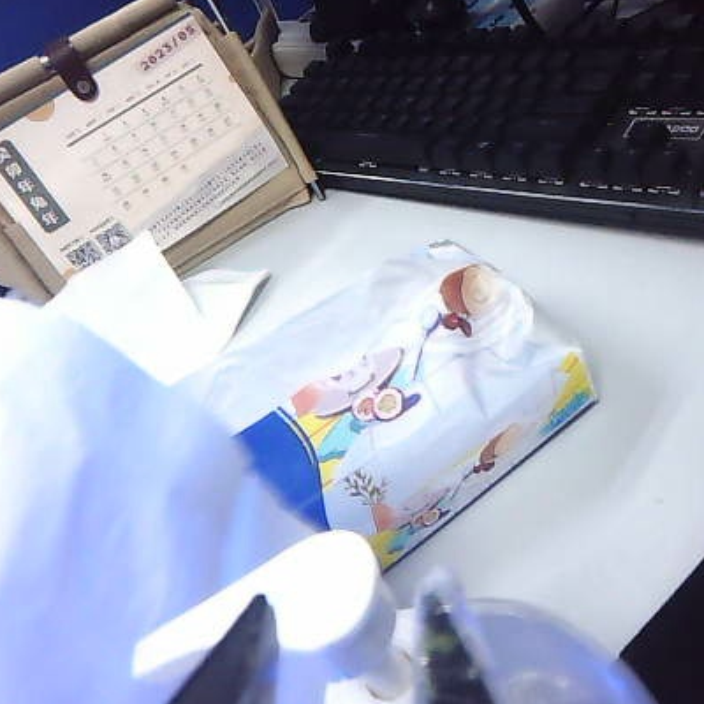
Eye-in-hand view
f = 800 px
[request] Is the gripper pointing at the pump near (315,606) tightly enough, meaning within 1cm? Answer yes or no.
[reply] no
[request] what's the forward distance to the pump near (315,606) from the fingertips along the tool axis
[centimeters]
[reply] 1.8cm
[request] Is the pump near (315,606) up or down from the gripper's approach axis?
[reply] down
